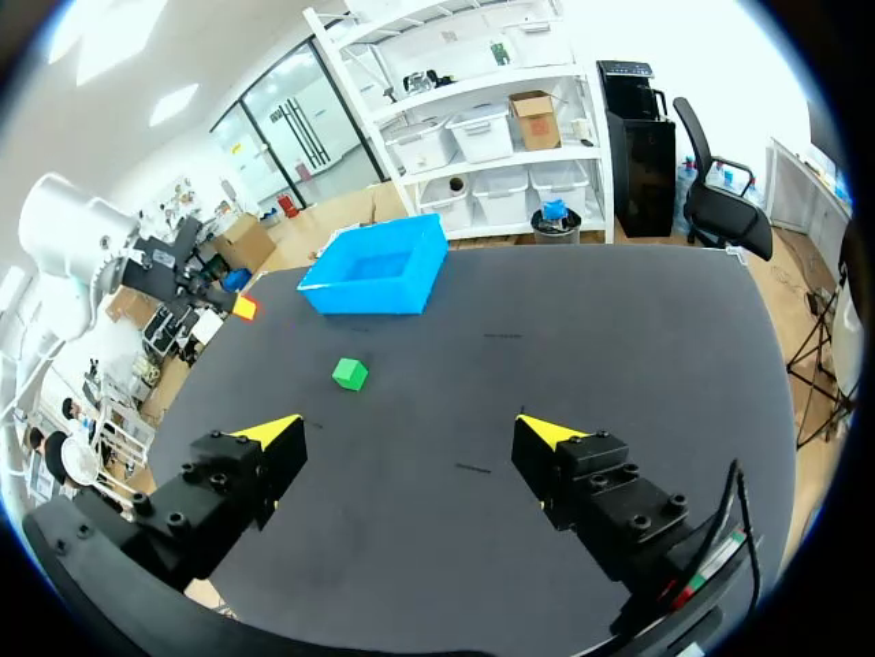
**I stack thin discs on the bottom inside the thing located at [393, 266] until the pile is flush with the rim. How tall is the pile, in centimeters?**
About 6.9 cm

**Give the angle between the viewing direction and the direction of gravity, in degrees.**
About 45°

